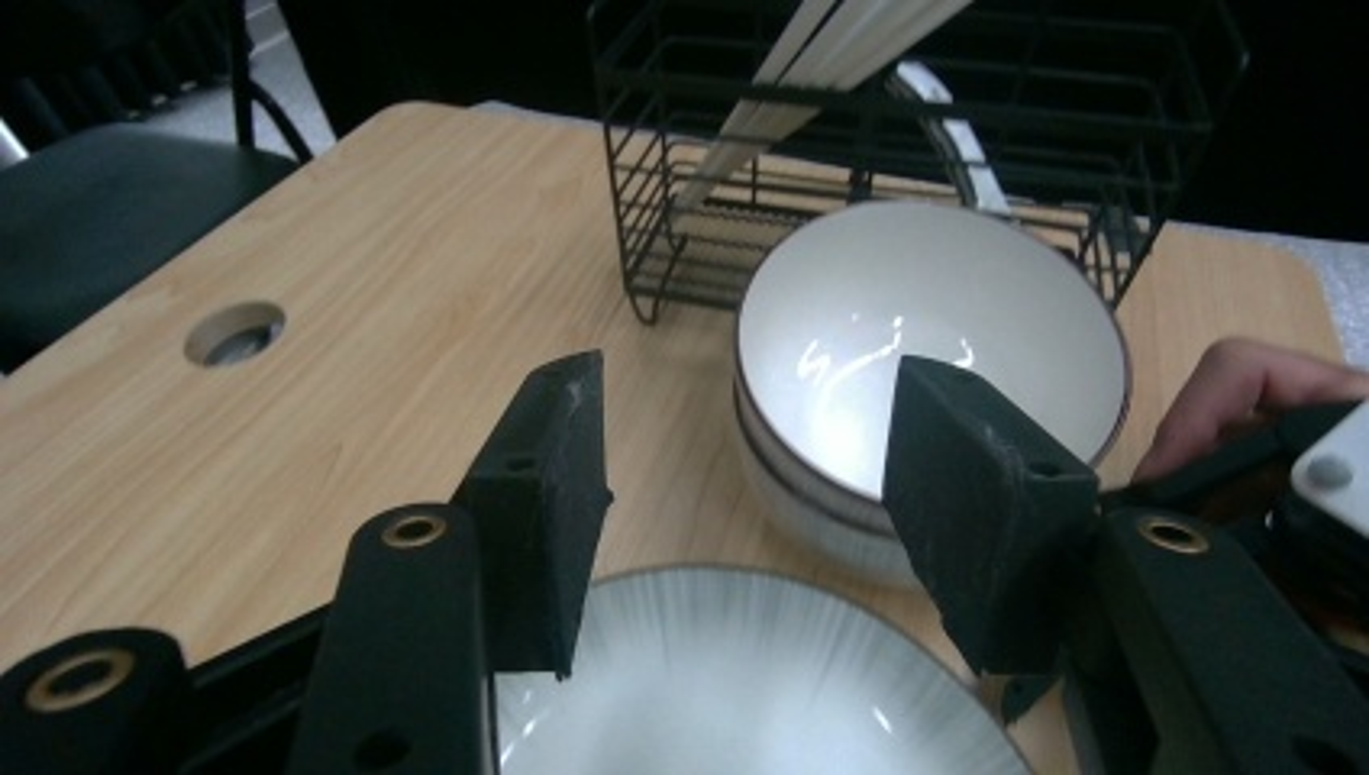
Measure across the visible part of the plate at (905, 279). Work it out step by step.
Actual size ≈ 11.5 cm
Edges: (740, 375), (1105, 309)
Size in pixels = √((1105 − 740)² + (375 − 309)²) = 371 px
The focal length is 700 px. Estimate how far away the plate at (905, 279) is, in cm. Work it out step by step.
Distance = focal length × actual size / size in pixels = 700 × 11.5 / 371 = 21.7 cm
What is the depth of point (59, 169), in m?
0.86
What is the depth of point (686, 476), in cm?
28.9
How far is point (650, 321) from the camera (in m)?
0.35
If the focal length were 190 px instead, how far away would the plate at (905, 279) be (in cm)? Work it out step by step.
Distance = focal length × actual size / size in pixels = 190 × 11.5 / 371 = 5.9 cm
